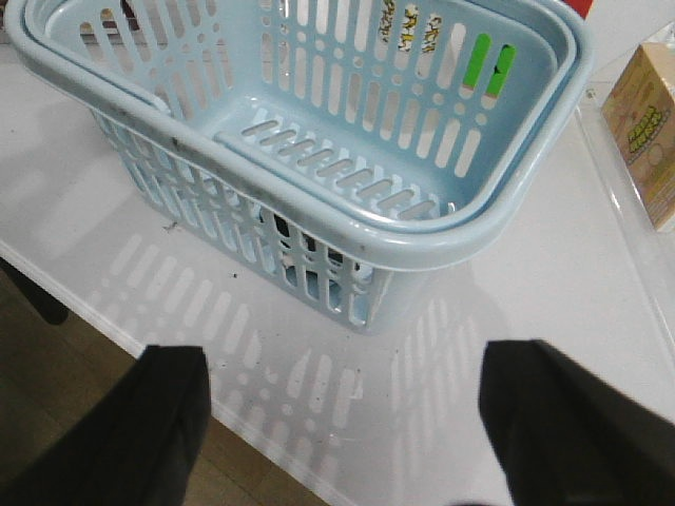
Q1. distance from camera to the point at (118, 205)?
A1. about 45.7 cm

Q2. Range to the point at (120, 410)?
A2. about 8.5 cm

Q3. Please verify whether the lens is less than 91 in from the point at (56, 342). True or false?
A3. true

